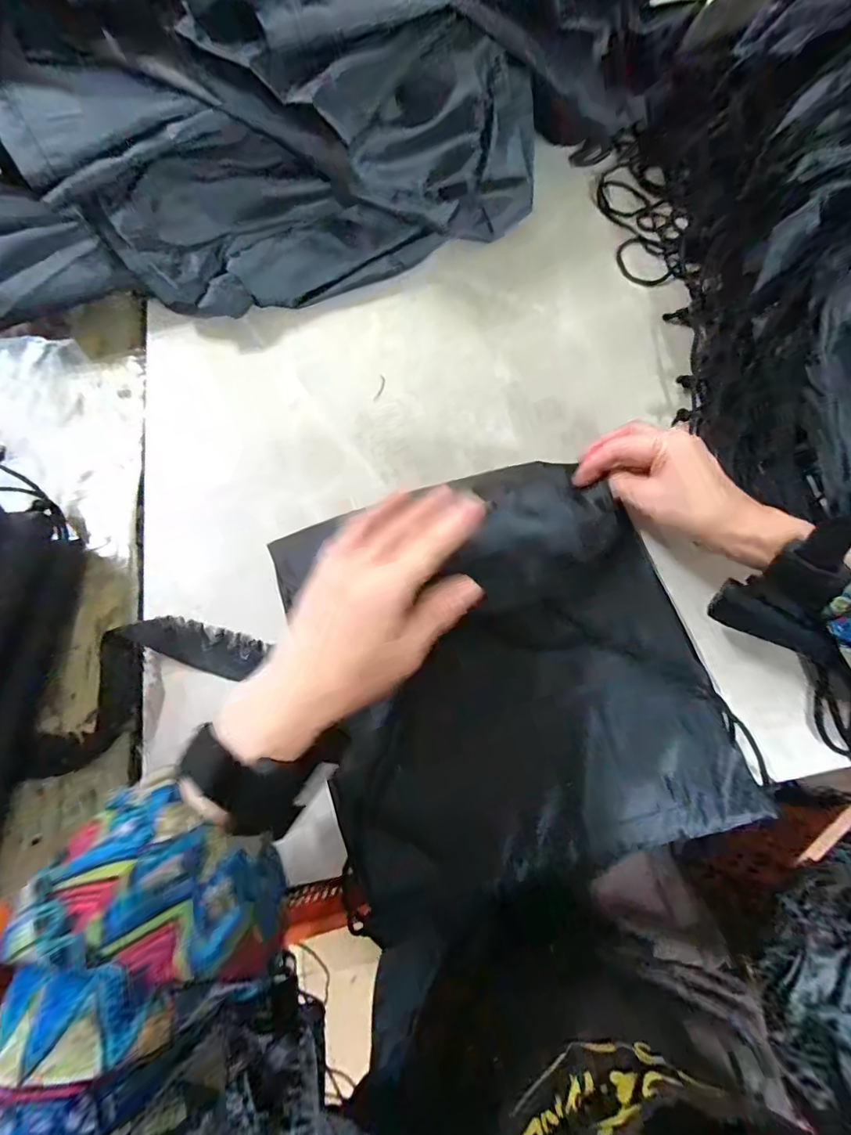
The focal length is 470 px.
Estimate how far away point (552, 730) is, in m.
0.327
